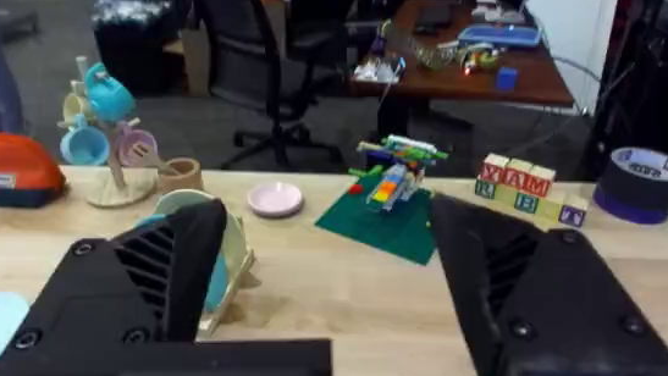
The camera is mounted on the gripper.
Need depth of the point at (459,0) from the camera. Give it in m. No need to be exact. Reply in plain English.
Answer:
In camera coordinates, the point at (459,0) has a depth of 2.4 meters.
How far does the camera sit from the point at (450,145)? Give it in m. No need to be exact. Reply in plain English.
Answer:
The point at (450,145) appears at a camera distance of 2.7 meters.
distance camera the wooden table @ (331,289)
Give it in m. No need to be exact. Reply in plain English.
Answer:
The depth at the wooden table @ (331,289) is 0.5 meters.
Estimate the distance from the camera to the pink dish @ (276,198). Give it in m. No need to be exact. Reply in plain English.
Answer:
In camera coordinates, the pink dish @ (276,198) has a depth of 0.7 meters.
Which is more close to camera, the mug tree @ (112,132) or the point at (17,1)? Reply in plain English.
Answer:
Of the mug tree @ (112,132) and the point at (17,1), the camera is closer to the mug tree @ (112,132).
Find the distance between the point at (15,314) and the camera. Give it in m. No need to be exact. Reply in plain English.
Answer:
From the viewpoint of this photo, the point at (15,314) is 0.5 meters away.
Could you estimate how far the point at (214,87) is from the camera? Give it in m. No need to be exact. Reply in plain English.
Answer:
The range from the camera to the point at (214,87) is 2.2 meters.
